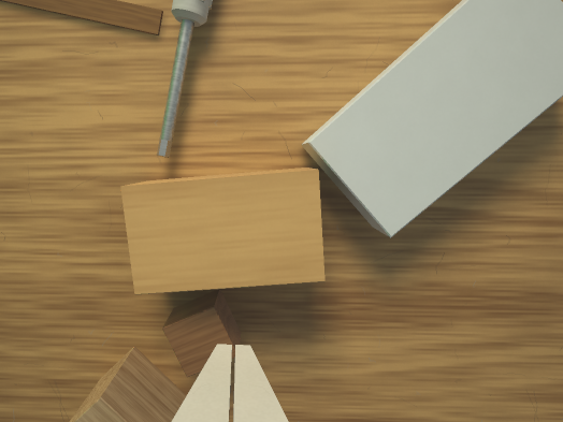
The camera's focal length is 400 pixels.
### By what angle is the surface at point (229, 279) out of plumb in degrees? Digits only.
90

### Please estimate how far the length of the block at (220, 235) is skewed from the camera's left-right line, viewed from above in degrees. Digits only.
4

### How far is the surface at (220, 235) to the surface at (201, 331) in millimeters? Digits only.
65

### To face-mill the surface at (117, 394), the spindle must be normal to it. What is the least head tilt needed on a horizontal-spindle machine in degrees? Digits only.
0

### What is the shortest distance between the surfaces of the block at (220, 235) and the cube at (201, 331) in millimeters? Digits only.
16

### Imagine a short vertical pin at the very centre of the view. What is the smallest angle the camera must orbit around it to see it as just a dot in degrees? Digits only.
8

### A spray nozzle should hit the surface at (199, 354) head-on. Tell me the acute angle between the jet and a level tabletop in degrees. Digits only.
90

